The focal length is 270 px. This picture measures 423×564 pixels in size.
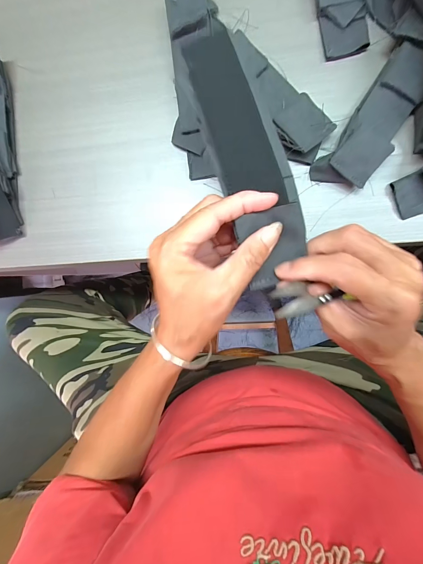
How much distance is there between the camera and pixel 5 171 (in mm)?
332

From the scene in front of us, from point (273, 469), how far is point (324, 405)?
0.420 feet

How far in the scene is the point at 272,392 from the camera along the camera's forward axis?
314 mm

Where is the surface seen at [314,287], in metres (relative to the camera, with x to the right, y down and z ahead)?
(0.071, 0.004, 0.188)

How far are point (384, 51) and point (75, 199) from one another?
0.387 m

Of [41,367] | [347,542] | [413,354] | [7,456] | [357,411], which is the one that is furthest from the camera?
[7,456]

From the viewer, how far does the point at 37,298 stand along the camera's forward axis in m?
0.489

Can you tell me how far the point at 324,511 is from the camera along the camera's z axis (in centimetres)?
18.5

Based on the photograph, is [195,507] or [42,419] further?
[42,419]

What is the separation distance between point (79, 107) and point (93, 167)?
76 mm

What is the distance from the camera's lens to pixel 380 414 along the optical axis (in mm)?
332

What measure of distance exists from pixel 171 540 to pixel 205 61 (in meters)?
0.317

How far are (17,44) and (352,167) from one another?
445 mm

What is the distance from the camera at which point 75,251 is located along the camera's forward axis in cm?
35.4

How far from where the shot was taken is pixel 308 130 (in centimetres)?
28.2

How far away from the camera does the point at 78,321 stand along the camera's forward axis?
459 mm

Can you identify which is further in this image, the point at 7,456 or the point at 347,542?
the point at 7,456

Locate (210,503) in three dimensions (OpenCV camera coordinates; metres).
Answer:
(-0.001, 0.148, 0.181)

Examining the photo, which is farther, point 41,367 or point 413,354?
point 41,367

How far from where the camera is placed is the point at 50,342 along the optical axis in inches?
16.90

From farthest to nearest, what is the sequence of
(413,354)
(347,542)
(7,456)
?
1. (7,456)
2. (413,354)
3. (347,542)

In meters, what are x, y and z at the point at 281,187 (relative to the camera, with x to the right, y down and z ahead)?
(0.048, -0.064, 0.185)

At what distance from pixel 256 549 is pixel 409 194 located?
34.0 cm
